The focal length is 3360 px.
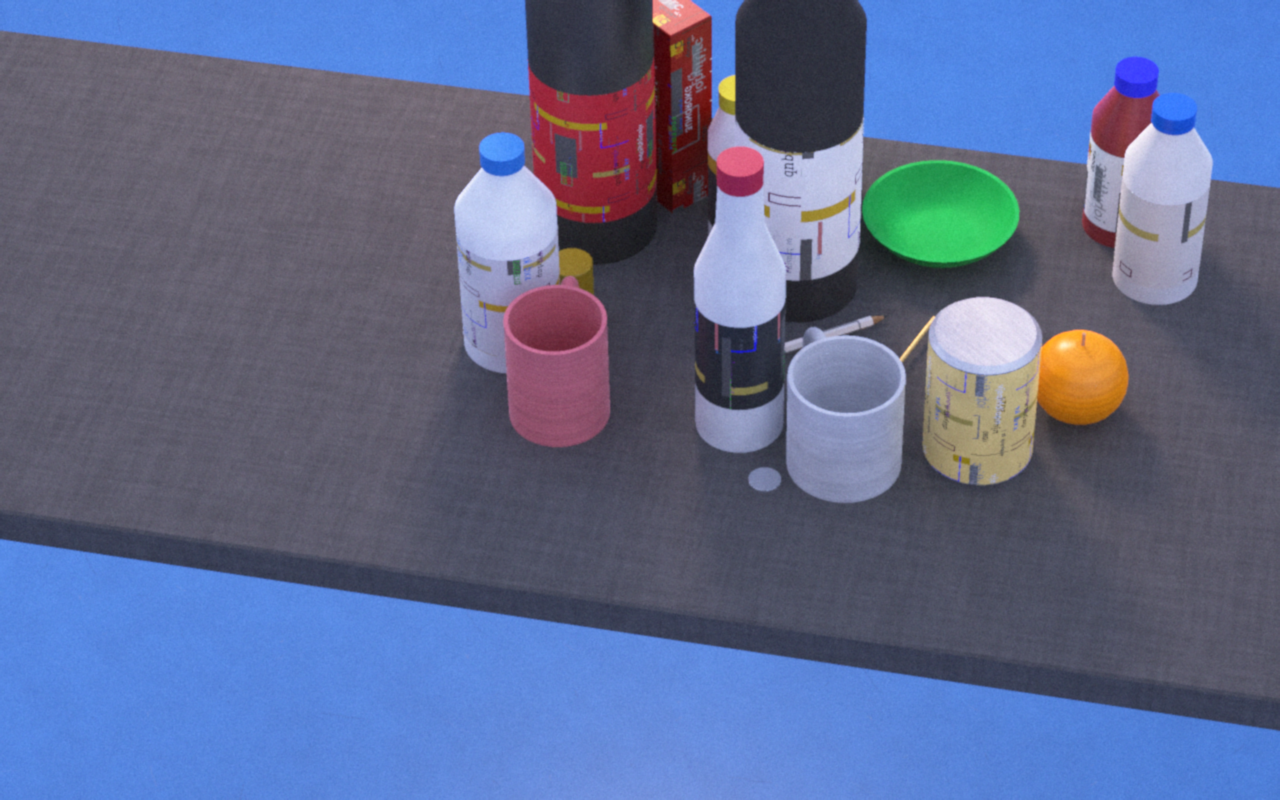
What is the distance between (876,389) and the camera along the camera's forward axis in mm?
2259

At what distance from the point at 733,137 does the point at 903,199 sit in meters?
0.160

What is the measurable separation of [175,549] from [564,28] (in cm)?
43.7

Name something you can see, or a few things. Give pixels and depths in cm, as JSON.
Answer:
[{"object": "bowl", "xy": [940, 213], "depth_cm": 244.4}, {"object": "mug", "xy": [557, 364], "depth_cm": 222.9}]

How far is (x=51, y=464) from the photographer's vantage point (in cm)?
227.9

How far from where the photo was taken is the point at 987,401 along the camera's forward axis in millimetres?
2189

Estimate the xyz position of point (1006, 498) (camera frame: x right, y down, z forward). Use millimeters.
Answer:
(244, 66, 2239)

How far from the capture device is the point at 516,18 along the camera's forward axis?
3629mm

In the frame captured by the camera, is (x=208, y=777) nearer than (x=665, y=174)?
No

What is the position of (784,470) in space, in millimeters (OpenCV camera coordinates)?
(97, 47, 2262)

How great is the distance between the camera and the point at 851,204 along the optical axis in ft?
7.601

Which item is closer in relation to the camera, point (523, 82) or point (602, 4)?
point (602, 4)

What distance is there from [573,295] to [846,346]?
18.9 cm

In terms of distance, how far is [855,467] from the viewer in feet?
7.272

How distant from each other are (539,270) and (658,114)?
189 mm

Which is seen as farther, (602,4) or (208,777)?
(208,777)

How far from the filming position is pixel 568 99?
2315 millimetres

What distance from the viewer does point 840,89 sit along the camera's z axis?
2234 millimetres
